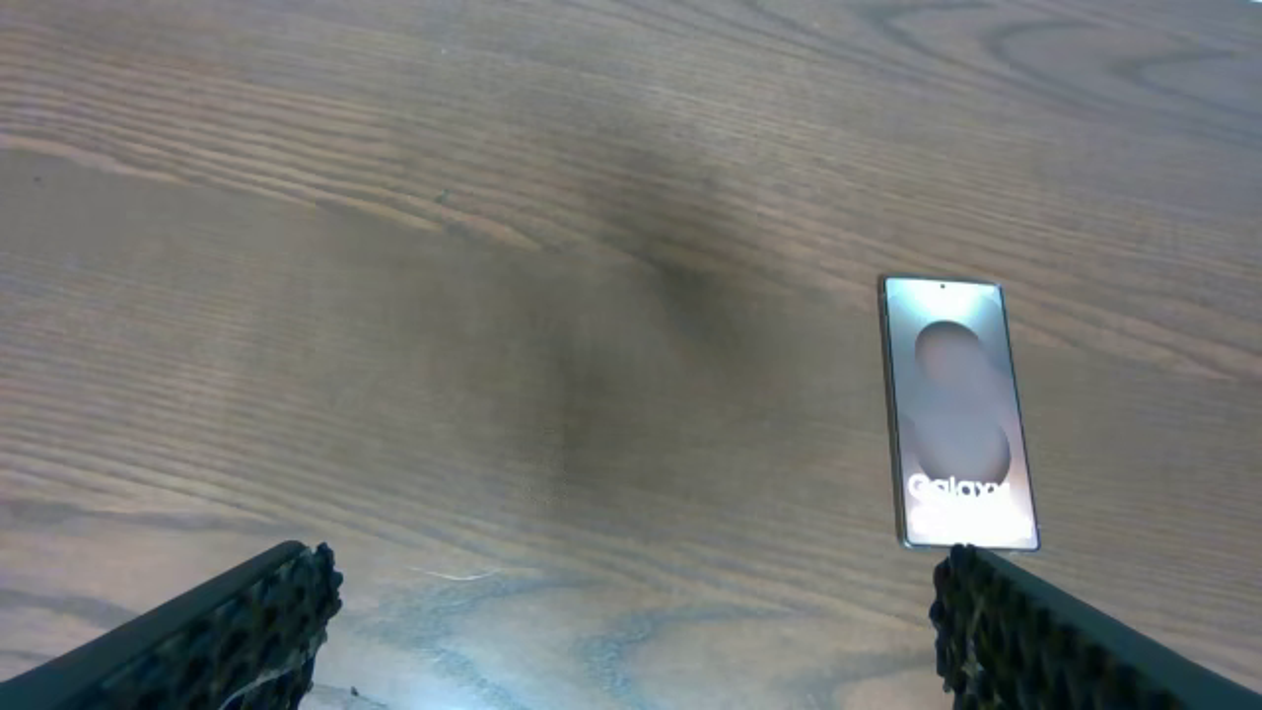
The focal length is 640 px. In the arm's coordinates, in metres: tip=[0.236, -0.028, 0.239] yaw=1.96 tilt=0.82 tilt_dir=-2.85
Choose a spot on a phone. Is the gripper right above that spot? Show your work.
Phone: pixel (957, 436)
Where the gripper would land: (581, 594)
Gap right in the image ≈ 0.217 m
Gap up in the image ≈ 0.088 m
Image right, in the arm's axes = (cos(yaw), sin(yaw)) = (cos(1.96), sin(1.96)) = (-0.379, 0.925)
Image up, in the arm's axes = (-sin(yaw), cos(yaw)) = (-0.925, -0.379)
Move = gap right · image right + gap up · image up = 0.217 · (-0.379, 0.925) + 0.088 · (-0.925, -0.379) = (-0.164, 0.167) m
Target = tip + move = (0.236, -0.028) + (-0.164, 0.167) = (0.072, 0.139) m
Distance to move = √((-0.164)² + 0.167²) = 0.234 m
Lined up (within 0.02 m)? 0.234 ≥ 0.02, so no
